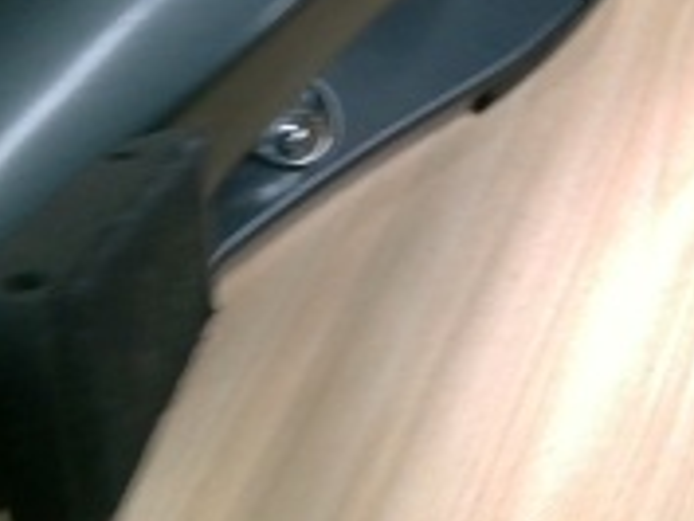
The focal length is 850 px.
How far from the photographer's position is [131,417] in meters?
0.082

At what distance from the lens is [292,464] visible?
0.189m

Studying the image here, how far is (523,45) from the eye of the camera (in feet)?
0.664

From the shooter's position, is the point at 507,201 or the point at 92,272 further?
the point at 507,201

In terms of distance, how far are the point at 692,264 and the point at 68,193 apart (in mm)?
168

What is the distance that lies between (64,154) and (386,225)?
0.380 ft

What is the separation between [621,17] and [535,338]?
9.6 cm

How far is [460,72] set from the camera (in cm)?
19.4

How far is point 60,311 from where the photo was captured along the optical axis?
0.234ft

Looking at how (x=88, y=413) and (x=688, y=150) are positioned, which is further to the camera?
(x=688, y=150)

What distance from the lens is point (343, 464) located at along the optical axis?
0.622ft

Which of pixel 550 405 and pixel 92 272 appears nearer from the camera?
pixel 92 272

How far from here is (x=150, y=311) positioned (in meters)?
0.085

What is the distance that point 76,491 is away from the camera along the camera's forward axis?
77mm

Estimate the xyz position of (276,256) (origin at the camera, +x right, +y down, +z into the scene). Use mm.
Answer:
(-16, -1, 200)

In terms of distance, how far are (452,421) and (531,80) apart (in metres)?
0.091

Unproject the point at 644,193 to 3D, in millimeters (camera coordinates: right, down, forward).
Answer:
(77, -17, 212)

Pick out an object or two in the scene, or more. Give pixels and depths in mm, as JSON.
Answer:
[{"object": "stapler", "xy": [107, 68], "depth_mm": 101}]
